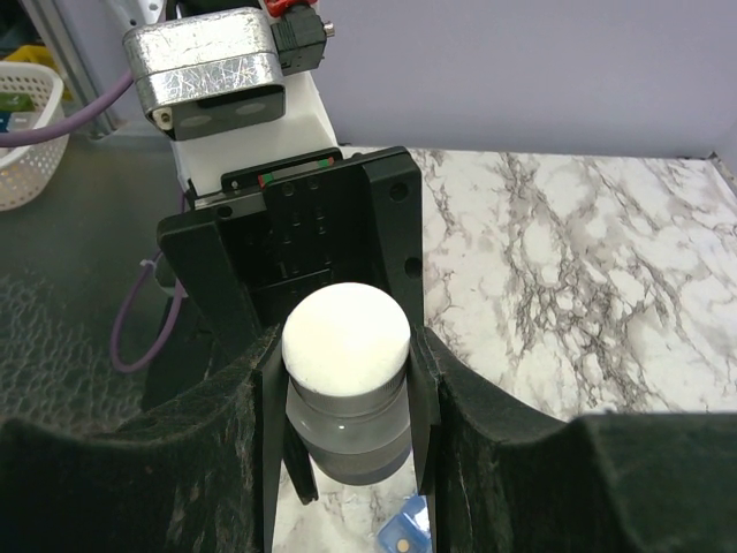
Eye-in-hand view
Operator: I need to know which is nearer the camera, the spot at <369, 455> or the spot at <150, 279>.
Robot: The spot at <369, 455>.
Operator: Is the distance from the camera to the spot at <618, 115> smaller than the distance from the camera to the spot at <347, 460>? Return a boolean.
Robot: False
Operator: Compute the depth of the spot at <487, 61> in camera coordinates. Give it in cm.
Robot: 65.8 cm.
Operator: Need to know if the spot at <523, 21> is further from the camera than the spot at <302, 320>. Return a boolean.
Robot: True
Operator: Estimate, in the real 3D scene, the distance from the spot at <347, 460> to the spot at <618, 115>. Give it in cm.
Robot: 79.4 cm.
